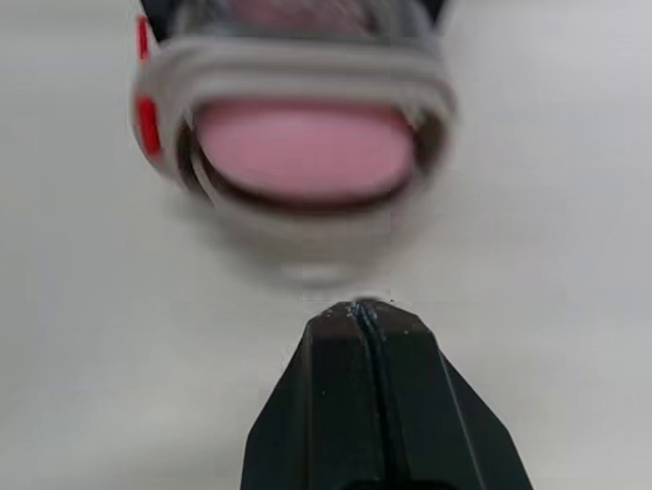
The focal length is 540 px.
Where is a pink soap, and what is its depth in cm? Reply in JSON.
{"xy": [303, 150], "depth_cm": 11.7}
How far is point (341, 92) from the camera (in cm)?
11.4
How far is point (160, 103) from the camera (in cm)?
11.8
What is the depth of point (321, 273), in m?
0.152
